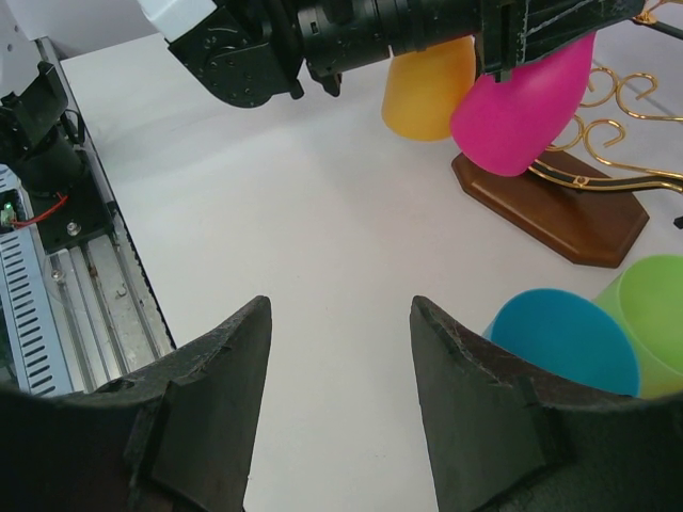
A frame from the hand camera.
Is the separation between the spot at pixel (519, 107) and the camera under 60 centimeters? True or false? true
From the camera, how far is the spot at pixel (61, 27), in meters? 0.634 meters
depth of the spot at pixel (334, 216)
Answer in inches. 18.6 inches
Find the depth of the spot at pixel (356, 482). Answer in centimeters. 33.7 centimeters
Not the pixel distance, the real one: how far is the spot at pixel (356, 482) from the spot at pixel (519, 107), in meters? 0.315 meters
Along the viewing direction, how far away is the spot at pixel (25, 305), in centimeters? 40.5 centimeters
